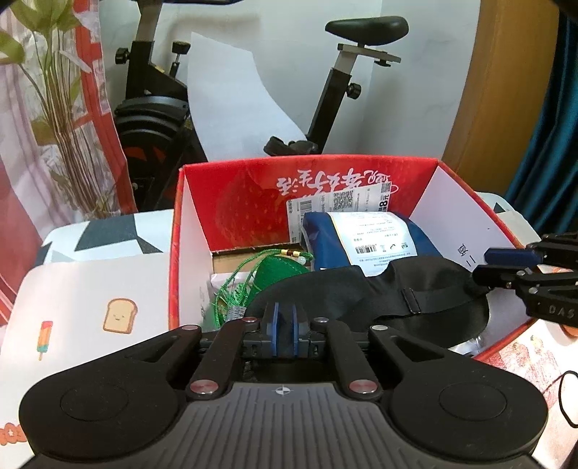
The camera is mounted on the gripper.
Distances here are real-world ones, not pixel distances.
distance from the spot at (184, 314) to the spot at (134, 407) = 10 centimeters
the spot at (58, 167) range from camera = 35 centimeters
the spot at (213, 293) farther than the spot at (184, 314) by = 11 centimeters
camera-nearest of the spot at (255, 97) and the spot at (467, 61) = the spot at (467, 61)
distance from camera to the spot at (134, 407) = 5 centimeters
